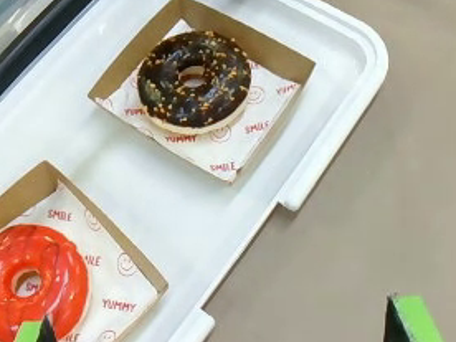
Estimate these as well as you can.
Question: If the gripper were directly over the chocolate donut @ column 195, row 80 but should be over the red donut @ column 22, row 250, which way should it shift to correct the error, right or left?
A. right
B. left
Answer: B.

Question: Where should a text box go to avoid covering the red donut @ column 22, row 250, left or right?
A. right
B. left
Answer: A.

